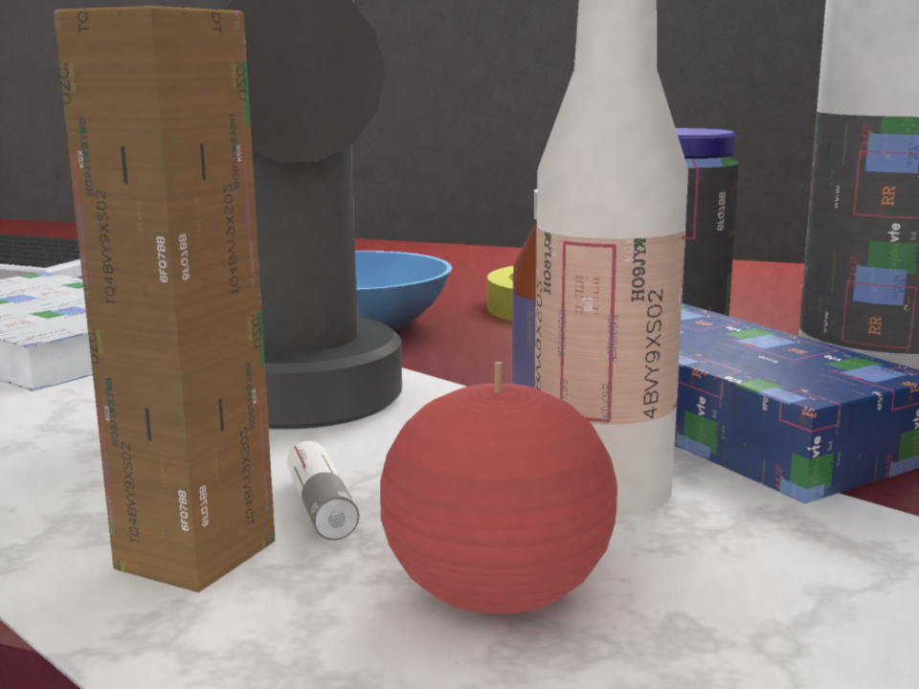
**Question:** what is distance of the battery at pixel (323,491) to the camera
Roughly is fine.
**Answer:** about 41 centimeters

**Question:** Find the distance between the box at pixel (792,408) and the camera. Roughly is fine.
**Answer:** about 43 centimeters

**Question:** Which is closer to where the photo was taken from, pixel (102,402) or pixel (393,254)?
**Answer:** pixel (102,402)

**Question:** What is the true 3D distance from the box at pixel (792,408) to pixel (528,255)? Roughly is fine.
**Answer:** about 14 centimeters

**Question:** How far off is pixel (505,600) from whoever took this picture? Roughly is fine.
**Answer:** about 33 centimeters

